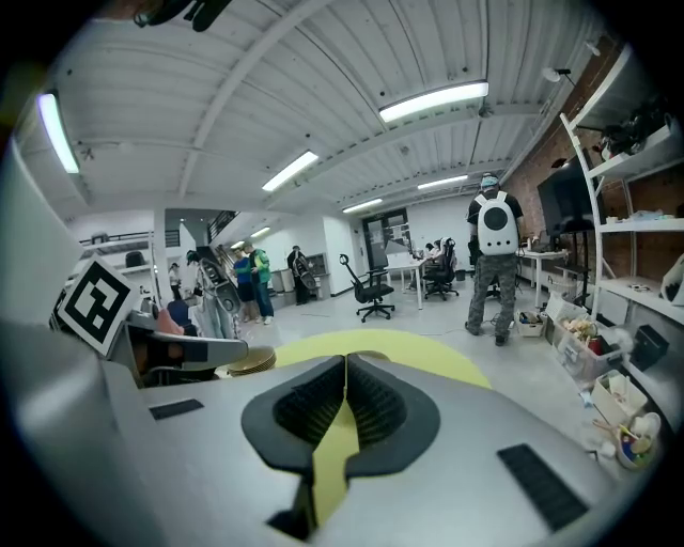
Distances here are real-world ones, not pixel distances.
(1) Please compute the straight-line distance between the spot at pixel (421, 231) and the spot at pixel (331, 342).
Solution: approx. 5.33 metres
(2) Range to the spot at pixel (331, 342)?
Solution: approx. 0.53 metres
(3) Looking at this photo, what's the depth of the spot at pixel (355, 220)?
Solution: approx. 5.59 metres
(4) what depth is the spot at pixel (421, 231) at
Solution: approx. 4.92 metres
